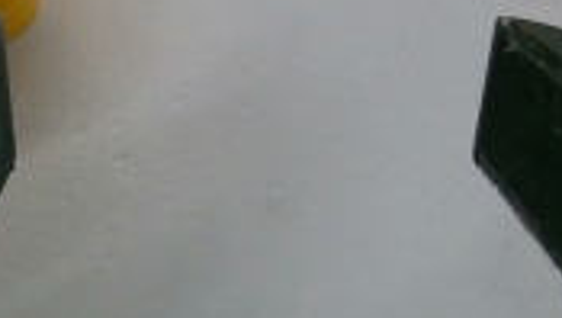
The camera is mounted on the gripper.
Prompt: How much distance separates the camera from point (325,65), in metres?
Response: 0.197m

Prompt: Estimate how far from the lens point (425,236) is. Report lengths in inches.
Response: 7.3in

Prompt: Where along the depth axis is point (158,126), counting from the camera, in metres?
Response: 0.177m

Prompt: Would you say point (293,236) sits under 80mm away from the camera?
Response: No

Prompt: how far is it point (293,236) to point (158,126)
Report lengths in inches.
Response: 1.7in

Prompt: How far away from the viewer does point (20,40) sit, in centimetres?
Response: 17.6cm

